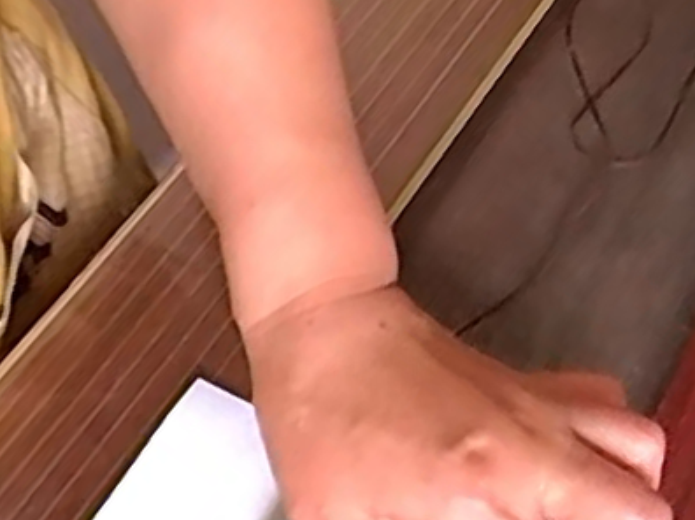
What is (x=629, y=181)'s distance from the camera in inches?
15.05

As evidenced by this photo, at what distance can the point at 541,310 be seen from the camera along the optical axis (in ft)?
1.182

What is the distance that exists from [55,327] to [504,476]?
0.202 meters

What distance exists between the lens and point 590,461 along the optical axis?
11.03 inches

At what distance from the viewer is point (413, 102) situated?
19.58 inches

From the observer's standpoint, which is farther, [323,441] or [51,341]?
[51,341]

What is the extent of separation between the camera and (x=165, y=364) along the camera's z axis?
0.367 meters

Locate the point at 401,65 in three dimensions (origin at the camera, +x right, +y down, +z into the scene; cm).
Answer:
(2.8, -9.9, 50.4)

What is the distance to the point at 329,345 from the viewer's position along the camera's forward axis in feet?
0.955

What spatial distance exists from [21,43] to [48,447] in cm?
17.8

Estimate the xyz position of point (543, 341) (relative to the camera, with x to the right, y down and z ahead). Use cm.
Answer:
(7.2, 3.0, 35.4)

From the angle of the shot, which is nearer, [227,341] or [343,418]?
[343,418]

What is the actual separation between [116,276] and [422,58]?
19.7cm

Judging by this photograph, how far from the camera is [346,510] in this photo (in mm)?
276

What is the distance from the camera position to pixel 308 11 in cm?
31.5

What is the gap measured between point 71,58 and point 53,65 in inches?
0.62

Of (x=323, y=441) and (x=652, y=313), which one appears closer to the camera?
(x=323, y=441)

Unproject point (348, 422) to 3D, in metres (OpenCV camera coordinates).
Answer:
(0.001, 0.046, 0.277)

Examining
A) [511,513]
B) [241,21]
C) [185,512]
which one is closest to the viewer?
[511,513]

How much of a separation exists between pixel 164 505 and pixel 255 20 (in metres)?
0.165

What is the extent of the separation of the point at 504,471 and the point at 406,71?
27.7cm

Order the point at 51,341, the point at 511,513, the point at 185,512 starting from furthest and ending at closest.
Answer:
the point at 51,341 > the point at 185,512 > the point at 511,513

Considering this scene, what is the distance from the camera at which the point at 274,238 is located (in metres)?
0.300
